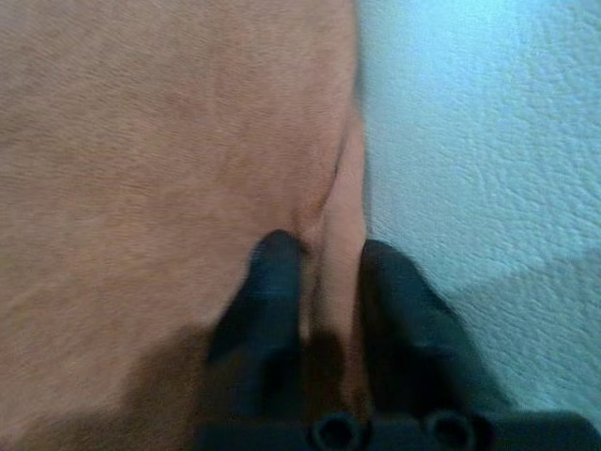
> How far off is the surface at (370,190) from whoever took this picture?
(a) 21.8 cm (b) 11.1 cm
(b) 11.1 cm
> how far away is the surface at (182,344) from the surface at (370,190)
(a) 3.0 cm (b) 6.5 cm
(b) 6.5 cm
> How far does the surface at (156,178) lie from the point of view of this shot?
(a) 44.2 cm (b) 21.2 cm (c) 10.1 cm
(c) 10.1 cm
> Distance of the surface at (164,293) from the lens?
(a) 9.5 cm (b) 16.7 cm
(a) 9.5 cm
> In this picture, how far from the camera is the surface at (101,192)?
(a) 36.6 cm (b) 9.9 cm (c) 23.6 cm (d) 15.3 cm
(b) 9.9 cm
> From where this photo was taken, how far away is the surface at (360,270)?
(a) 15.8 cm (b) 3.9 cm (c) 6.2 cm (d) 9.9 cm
(d) 9.9 cm
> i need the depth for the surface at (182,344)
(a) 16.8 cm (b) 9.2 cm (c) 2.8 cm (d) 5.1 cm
(b) 9.2 cm
